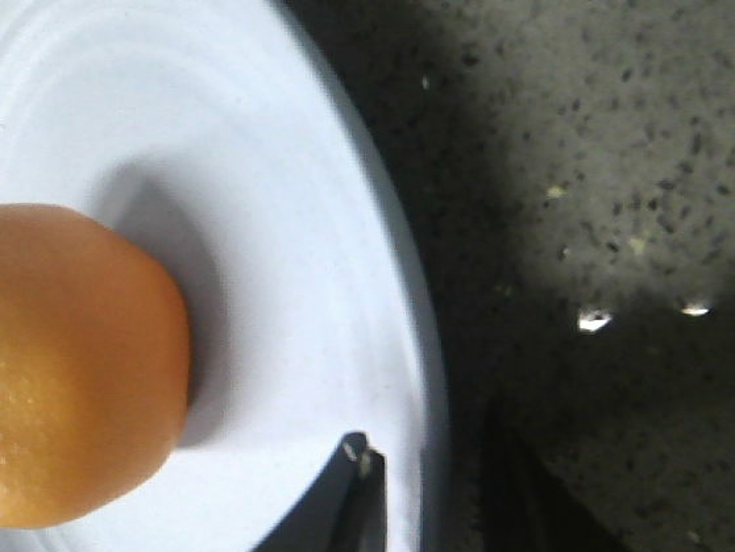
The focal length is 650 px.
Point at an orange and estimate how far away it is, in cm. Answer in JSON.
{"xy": [94, 330], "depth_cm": 13.6}
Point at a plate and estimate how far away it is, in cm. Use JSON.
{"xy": [190, 121], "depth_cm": 15.4}
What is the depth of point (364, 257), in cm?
12.9
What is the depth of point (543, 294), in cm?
11.7
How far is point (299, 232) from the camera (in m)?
0.14
